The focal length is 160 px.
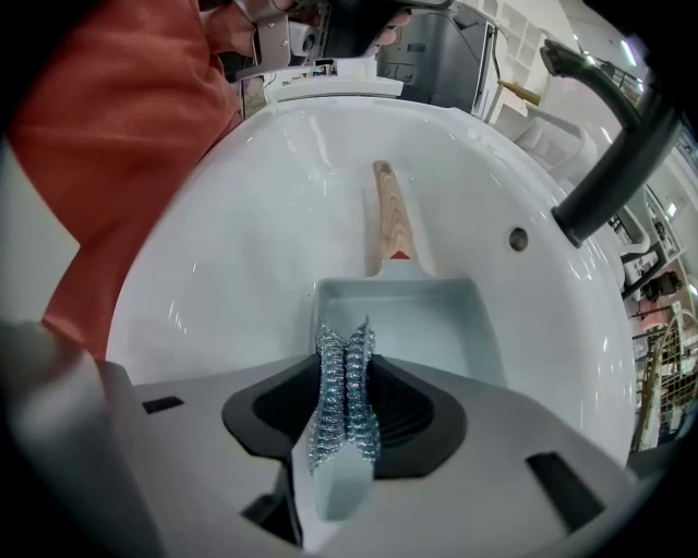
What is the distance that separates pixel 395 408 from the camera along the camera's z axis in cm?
6.7

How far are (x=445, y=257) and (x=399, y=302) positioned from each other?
84 mm

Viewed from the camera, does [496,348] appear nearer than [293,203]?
Yes

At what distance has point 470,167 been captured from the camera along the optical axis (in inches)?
5.57

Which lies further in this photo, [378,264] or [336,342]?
[378,264]

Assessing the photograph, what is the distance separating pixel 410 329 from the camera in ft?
0.50

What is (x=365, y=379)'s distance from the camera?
0.09 m

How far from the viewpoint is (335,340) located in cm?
9.8

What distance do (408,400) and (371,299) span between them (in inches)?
4.29

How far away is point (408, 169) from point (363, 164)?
0.08 metres

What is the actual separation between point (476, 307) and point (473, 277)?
0.101 feet

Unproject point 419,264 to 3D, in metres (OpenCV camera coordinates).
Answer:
(0.064, -0.013, 0.149)

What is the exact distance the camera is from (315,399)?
84mm

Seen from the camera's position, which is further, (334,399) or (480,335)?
(480,335)

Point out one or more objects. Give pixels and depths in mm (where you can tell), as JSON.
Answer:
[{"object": "white sink", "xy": [218, 239]}, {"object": "square pale grey pan", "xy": [405, 316], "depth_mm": 158}, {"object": "black faucet", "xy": [610, 164]}, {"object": "steel-wool scrubber", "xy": [344, 381], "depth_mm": 86}]

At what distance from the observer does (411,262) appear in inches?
5.83

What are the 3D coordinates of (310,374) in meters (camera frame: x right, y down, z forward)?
(-0.022, 0.051, 0.080)

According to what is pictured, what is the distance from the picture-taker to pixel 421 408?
0.05 metres
